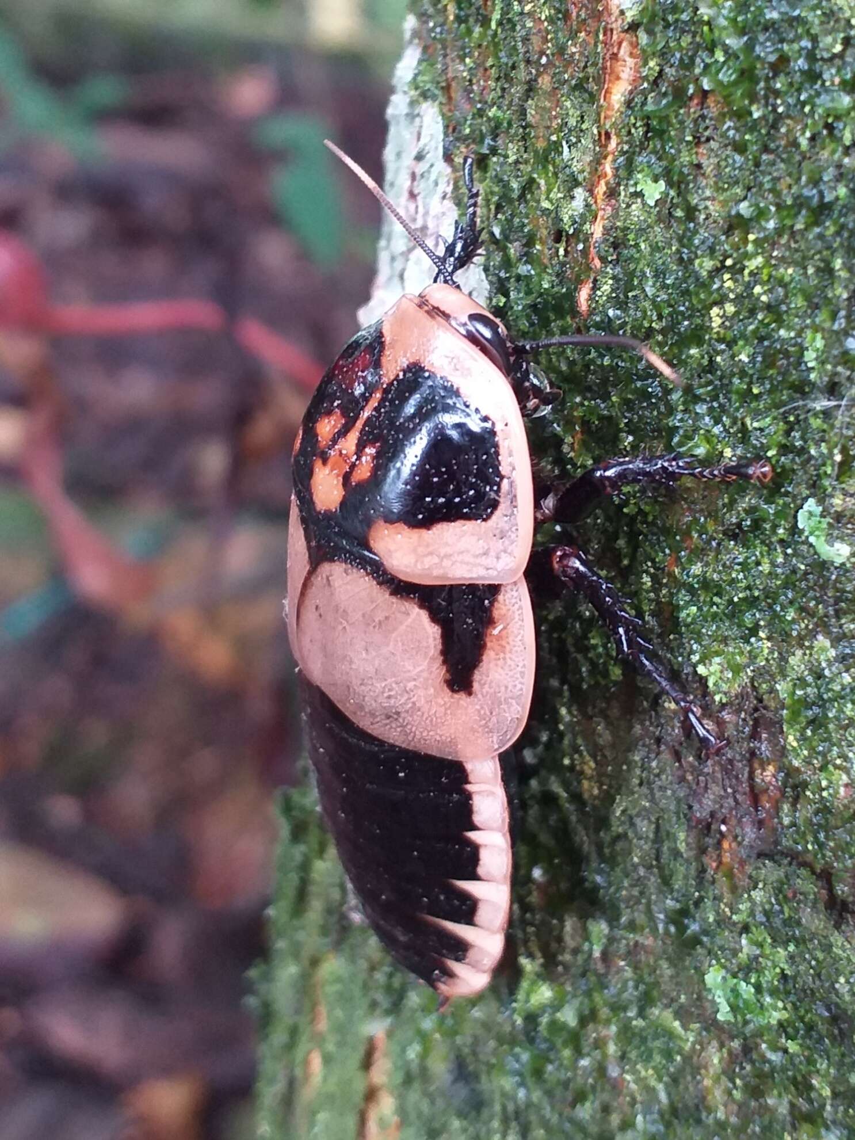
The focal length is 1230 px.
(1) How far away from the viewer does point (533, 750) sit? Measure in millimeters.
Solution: 83 millimeters.
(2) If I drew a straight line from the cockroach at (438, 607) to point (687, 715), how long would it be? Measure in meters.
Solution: 0.016 meters.
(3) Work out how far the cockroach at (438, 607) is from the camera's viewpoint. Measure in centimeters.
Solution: 7.4 centimeters.
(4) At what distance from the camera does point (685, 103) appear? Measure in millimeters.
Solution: 63 millimeters.
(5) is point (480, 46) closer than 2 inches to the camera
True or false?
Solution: False.
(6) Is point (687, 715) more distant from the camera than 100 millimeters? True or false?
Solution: False.
